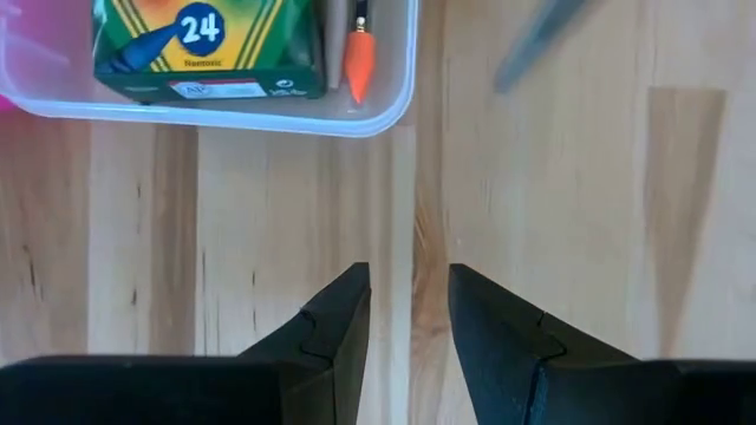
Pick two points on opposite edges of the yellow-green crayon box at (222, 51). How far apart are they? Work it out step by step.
True span ≈ 7.2 cm
Opposite edges: (92, 51), (320, 51)
Apparent span = 320 - 92 = 228 px
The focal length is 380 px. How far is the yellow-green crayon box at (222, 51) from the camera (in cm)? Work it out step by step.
Depth = focal length · true span / apparent span = 380 · 7.2 / 228 = 12.0 cm
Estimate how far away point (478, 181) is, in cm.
15.4
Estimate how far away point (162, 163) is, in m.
0.152
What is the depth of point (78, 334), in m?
0.156
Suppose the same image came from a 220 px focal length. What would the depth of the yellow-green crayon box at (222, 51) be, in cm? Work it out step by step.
Depth = focal length · true span / apparent span = 220 · 7.2 / 228 = 6.9 cm
